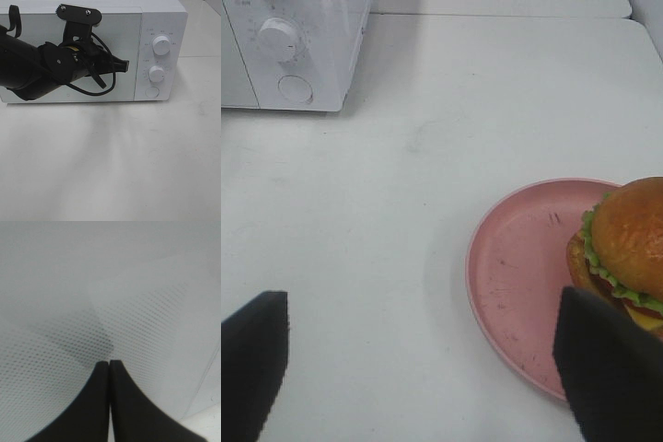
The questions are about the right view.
Query: pointing at the round button located at (x=293, y=90): required horizontal and vertical move
Result: left by 12.9 cm, up by 1.0 cm
Query: What's the planar correction from the current tool axis to the microwave located at (x=247, y=50)?
Result: left by 16.6 cm, up by 5.0 cm
Query: If we only count the gripper's forward direction, how far is the pink plate located at (x=515, y=285) from the fingertips?
Result: 24.3 cm
Query: teleop check: sideways distance from claw to the burger located at (x=649, y=253)?
Result: right by 15.5 cm
Query: In which lateral direction, left or right, does the pink plate located at (x=515, y=285) sit relative to the gripper?
Result: right
Query: Moving forward 19 cm along where it's aimed, does the hand stay short of the round button located at (x=293, y=90)? (Y/N)
Result: Y
Query: Along the tool's pointing axis, how far past the tip is the microwave located at (x=247, y=50)?
Result: 38.5 cm
